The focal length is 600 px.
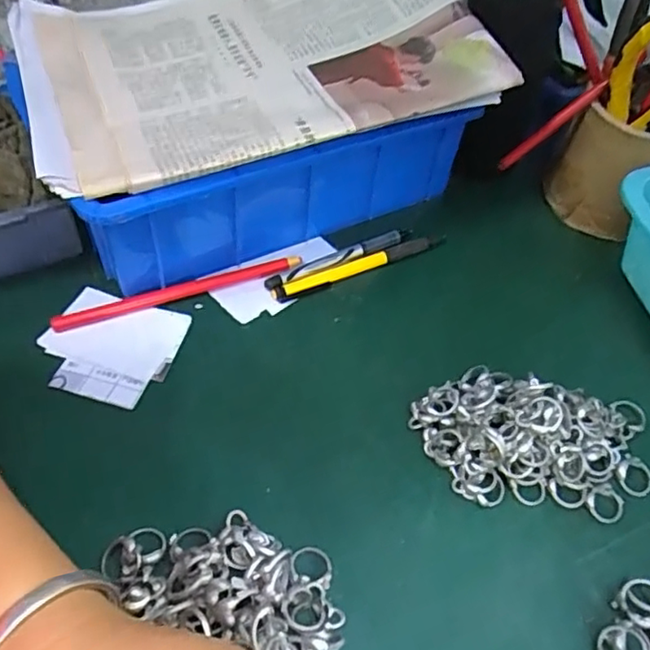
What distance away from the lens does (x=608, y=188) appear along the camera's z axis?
439mm

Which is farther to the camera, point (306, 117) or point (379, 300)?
point (379, 300)

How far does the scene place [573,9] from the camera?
1.239 ft

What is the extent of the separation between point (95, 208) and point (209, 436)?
5.62 inches

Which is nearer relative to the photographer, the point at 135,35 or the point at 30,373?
the point at 30,373

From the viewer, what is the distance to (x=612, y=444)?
0.34 m

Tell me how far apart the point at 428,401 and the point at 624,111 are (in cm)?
24.9

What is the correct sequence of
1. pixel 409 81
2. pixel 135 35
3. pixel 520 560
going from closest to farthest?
pixel 520 560 < pixel 409 81 < pixel 135 35

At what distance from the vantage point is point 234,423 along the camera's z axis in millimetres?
346

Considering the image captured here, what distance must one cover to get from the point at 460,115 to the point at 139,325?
257mm

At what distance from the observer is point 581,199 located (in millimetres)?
457

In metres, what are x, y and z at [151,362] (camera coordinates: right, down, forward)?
(-0.107, 0.023, 0.369)

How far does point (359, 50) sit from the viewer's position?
1.345 ft

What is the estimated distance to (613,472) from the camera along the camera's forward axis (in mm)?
337

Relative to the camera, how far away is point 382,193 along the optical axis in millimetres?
440

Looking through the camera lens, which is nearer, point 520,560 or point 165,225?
point 520,560

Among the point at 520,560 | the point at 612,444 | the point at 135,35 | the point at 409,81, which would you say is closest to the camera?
the point at 520,560

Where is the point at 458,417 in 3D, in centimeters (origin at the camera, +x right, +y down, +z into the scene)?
(7.6, 5.3, 34.2)

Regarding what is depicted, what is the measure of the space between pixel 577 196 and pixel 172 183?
12.01 inches

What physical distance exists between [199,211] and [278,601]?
224mm

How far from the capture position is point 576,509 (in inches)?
12.81

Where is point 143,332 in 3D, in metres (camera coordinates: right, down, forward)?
(-0.116, 0.005, 0.384)

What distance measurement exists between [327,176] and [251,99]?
68mm
